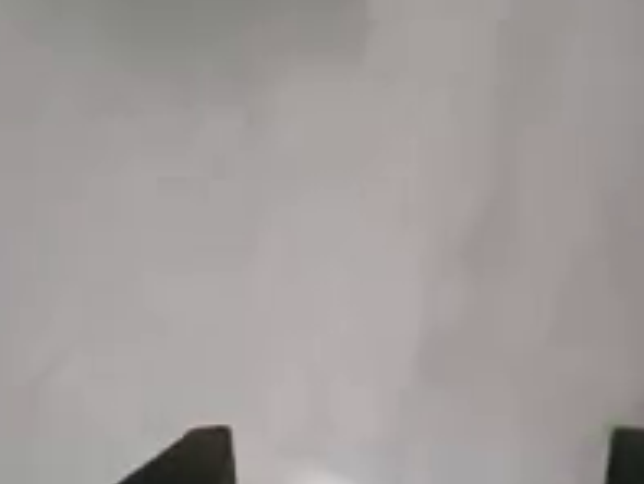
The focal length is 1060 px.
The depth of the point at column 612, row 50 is 46.7 centimetres.
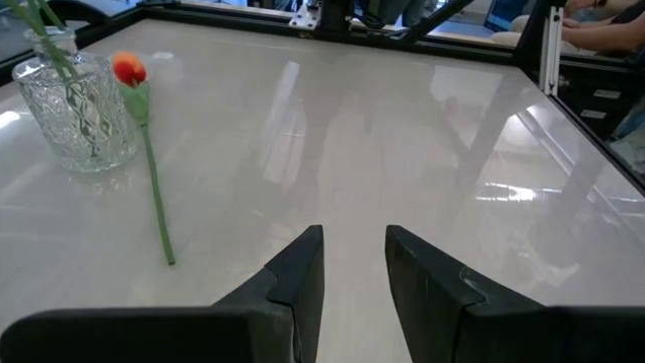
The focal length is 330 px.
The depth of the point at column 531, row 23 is 58.6 centimetres.
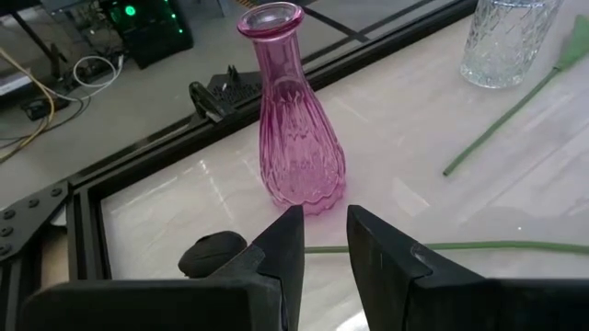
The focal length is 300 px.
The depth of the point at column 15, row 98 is 208.5 centimetres.
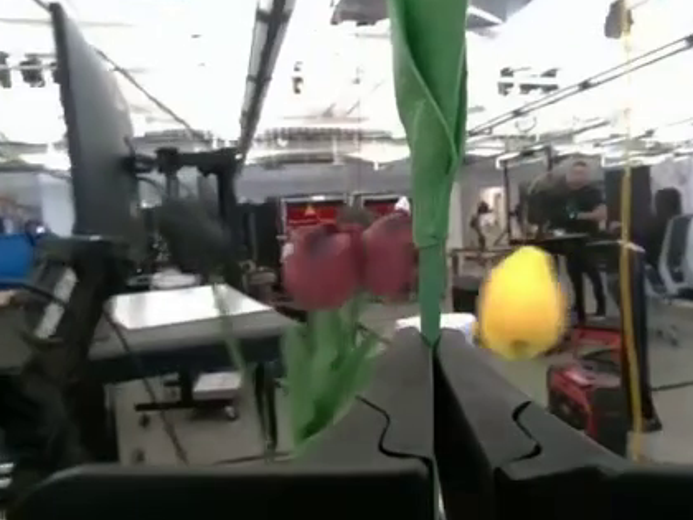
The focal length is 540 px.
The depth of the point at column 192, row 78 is 436.4 centimetres.
